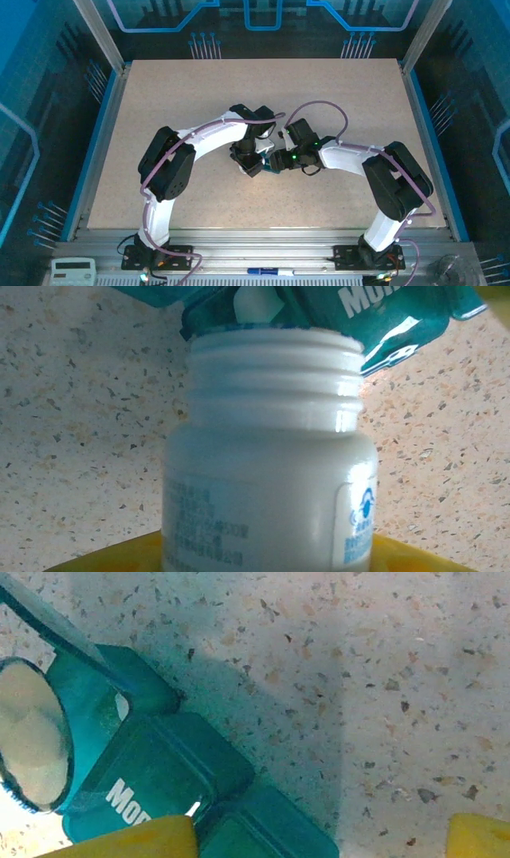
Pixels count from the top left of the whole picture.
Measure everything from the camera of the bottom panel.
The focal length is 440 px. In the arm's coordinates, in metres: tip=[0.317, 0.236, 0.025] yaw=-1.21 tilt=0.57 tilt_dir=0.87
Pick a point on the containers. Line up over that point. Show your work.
Containers: at (211, 815)
Going straight down, the gripper lands at: (340, 816)
Gap right in the picture ≈ -0.024 m
Gap up in the picture ≈ 0.004 m
Picture right, in the arm's axes = (cos(yaw), sin(yaw)) = (cos(-1.21), sin(-1.21)) = (0.353, -0.936)
Picture up, in the arm's axes = (-sin(yaw), cos(yaw)) = (0.936, 0.353)
Move = gap right × picture right + gap up × picture up = -0.024 × (0.353, -0.936) + 0.004 × (0.936, 0.353) = (-0.005, 0.024) m
Goal = tip + move = (0.317, 0.236) + (-0.005, 0.024) = (0.312, 0.260) m
Length of the move = √((-0.005)² + 0.024²) = 0.025 m
Lined up to begin with (within 0.02 m)? 0.025 ≥ 0.02, so no
